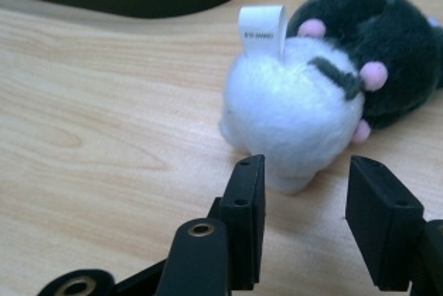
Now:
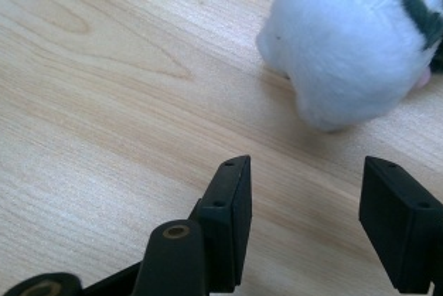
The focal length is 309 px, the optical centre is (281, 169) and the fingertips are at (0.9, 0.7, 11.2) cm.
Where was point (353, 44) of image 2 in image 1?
[284, 99]
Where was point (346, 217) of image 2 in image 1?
[325, 275]
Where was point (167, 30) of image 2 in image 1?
[147, 134]
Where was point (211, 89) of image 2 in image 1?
[184, 175]
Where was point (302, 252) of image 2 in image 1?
out of view
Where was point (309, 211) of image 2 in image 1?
[287, 275]
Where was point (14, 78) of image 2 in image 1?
[10, 190]
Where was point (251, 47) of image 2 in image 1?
[218, 137]
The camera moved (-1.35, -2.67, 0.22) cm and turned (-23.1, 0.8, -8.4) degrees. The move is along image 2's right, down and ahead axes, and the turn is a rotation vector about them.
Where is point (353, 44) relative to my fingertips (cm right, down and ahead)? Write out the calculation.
In image 1: (284, 99)
Lens distortion: small
Without the rotation = (284, 99) rotated by (23.1, -0.8, 8.4) degrees = (303, -53)
Parallax in y = -53 - 44 = -97 px
Pixels from centre = -53 - 169 = -222 px
Depth = (focal length * move down - pixels from centre * move ahead) / parallax = (309 * (-2.67) - (-222) * 0.22) / (-97) = (-825.03 - (-48.84)) / (-97) = -776.19 / (-97) = 8.0 cm
Right of the camera = (x - centre x) * depth / focal length = (353 - 281) * 8.0 / 309 = 1.9 cm
Down from the camera = (y - centre y) * depth / focal length = (44 - 169) * 8.0 / 309 = -3.2 cm
Offset = (right, down, depth) - fingertips = (1.9, -3.2, 8.0) - (0.9, 0.7, 11.2) = (1.0, -3.9, -3.2) cm
Between the fingers? no
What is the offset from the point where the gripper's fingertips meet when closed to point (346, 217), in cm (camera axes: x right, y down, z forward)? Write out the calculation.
In image 1: (325, 275)
Lens distortion: small
Without the rotation = (325, 275) rotated by (23.1, -0.8, 8.4) degrees = (312, 151)
Parallax in y = 151 - 217 = -66 px
Pixels from centre = 151 - 169 = -18 px
Depth = (focal length * move down - pixels from centre * move ahead) / parallax = (309 * (-2.67) - (-18) * 0.22) / (-66) = (-825.03 - (-3.96)) / (-66) = -821.07 / (-66) = 12.4 cm
Right of the camera = (x - centre x) * depth / focal length = (346 - 281) * 12.4 / 309 = 2.6 cm
Down from the camera = (y - centre y) * depth / focal length = (217 - 169) * 12.4 / 309 = 1.9 cm
Offset = (right, down, depth) - fingertips = (2.6, 1.9, 12.4) - (0.9, 0.7, 11.2) = (1.7, 1.2, 1.2) cm
Between the fingers? maybe
